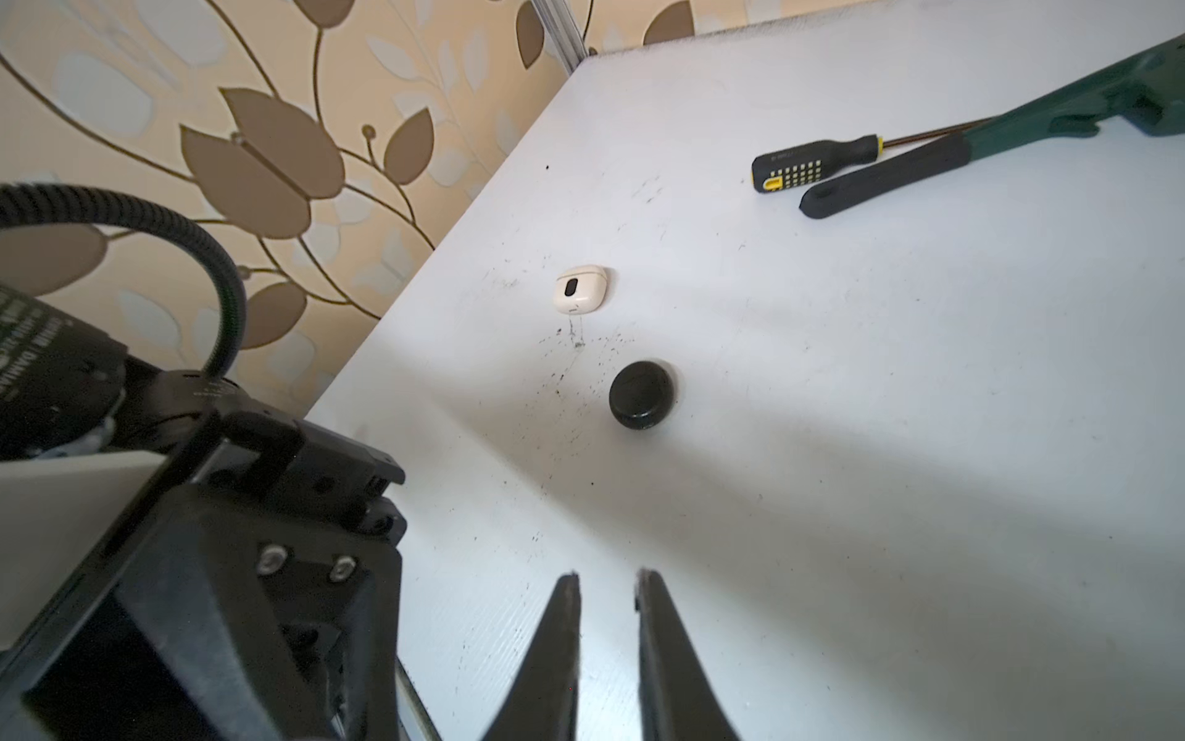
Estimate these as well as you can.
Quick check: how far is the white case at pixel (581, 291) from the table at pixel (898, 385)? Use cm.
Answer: ~25 centimeters.
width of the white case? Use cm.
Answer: ~5 centimeters.
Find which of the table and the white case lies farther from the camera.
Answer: The white case.
